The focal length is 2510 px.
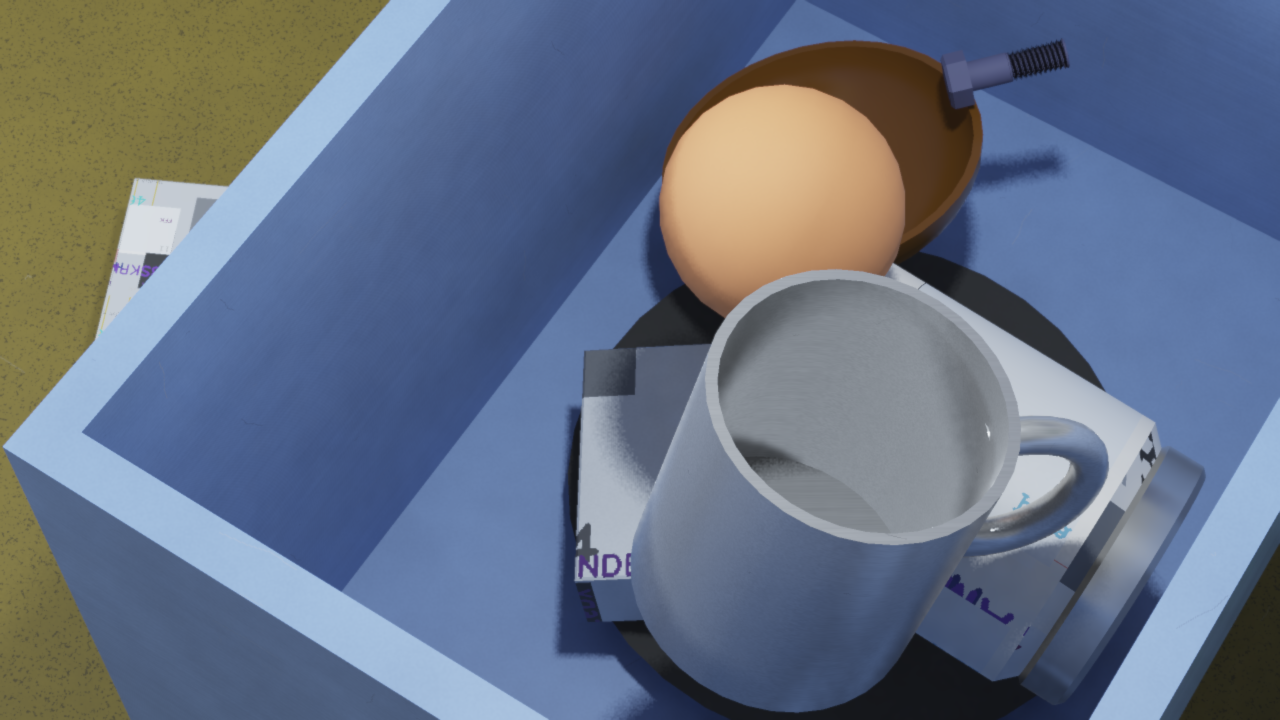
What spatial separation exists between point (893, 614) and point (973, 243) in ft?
0.944

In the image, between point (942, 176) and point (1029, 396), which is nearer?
point (1029, 396)

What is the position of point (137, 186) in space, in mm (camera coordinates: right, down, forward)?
(-172, -59, 856)

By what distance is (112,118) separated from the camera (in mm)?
904

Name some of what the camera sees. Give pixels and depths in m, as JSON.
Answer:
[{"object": "mug", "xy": [848, 450], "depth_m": 0.676}]

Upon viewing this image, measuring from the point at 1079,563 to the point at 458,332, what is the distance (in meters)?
0.215

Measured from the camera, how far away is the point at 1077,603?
68.2 cm

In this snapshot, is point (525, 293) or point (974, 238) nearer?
point (525, 293)

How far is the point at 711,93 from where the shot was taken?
84.0cm

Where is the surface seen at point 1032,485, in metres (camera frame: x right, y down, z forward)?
(0.107, 0.034, 0.682)

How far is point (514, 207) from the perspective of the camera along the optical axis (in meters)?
0.774

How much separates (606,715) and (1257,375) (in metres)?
0.252

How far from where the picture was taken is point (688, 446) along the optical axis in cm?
60.5

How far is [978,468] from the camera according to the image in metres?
0.624

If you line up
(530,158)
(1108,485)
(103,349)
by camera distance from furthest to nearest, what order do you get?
(530,158)
(1108,485)
(103,349)

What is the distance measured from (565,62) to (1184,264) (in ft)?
0.820

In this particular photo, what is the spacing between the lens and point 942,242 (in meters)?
0.876

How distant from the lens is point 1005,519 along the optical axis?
2.170ft
